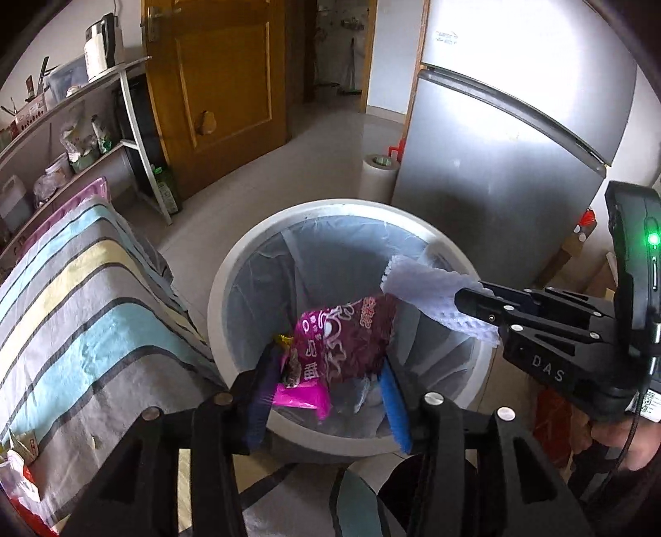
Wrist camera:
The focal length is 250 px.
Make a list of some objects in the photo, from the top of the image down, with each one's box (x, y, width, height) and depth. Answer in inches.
white tape roll: [358, 154, 41, 50], 30.3 in
green bottle: [153, 167, 30, 48], 33.5 in
white trash can: [207, 200, 285, 258], 11.2 in
red plastic wrapper: [321, 294, 76, 90], 3.7 in

